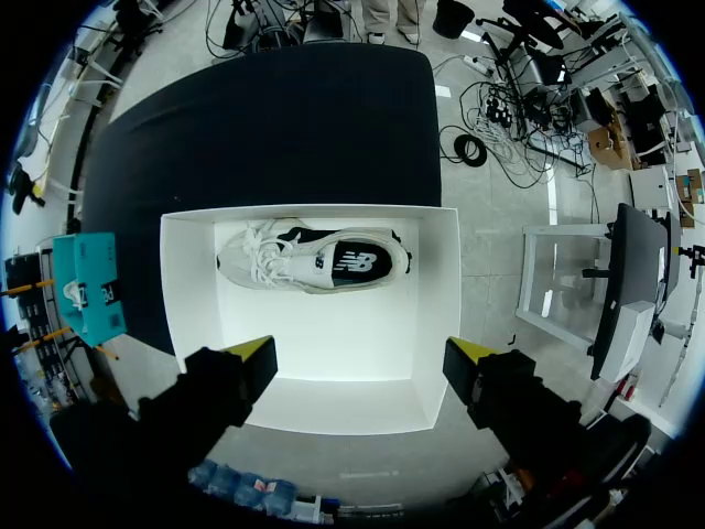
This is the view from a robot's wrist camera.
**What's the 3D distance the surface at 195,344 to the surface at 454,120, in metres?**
1.480 metres

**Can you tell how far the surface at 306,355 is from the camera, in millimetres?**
385 millimetres

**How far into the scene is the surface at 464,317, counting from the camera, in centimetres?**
118.0 centimetres

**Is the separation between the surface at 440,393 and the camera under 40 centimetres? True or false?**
True

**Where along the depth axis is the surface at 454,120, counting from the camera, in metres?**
1.083 metres

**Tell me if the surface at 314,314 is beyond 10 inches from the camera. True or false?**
True

